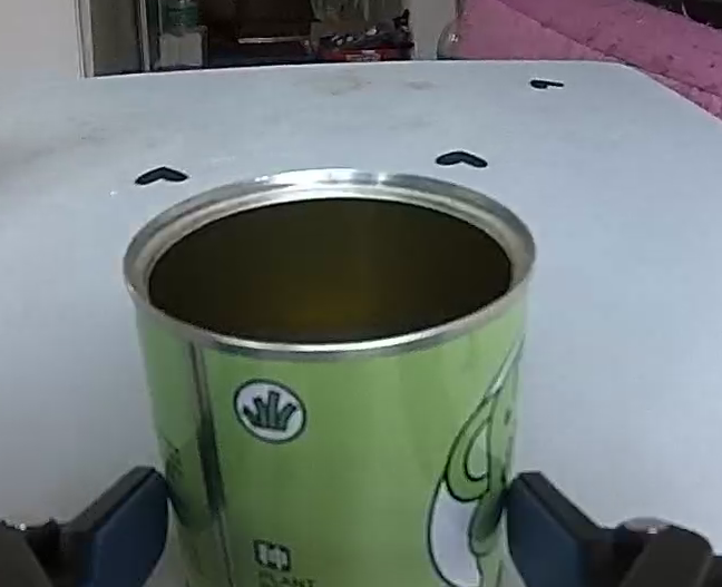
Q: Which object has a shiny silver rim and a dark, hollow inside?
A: an open tin can
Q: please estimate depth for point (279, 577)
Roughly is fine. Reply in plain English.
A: About 13 centimetres.
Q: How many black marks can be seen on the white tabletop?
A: three
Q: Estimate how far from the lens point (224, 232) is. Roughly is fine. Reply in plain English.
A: That's 15 centimetres.
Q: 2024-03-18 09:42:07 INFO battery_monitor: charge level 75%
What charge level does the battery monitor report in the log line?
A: 75%
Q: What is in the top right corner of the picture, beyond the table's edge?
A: pink fabric
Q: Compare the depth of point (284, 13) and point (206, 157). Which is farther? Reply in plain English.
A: It would be point (284, 13).
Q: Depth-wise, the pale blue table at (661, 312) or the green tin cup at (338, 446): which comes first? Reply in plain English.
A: The green tin cup, I think.
